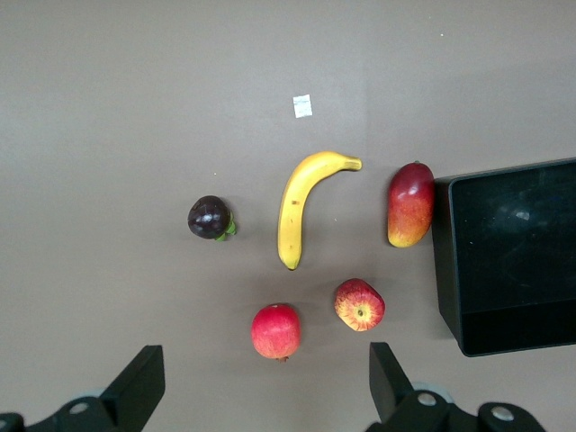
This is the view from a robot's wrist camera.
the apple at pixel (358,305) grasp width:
3.0 inches
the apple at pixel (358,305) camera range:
19.2 inches
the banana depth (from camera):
19.2 inches
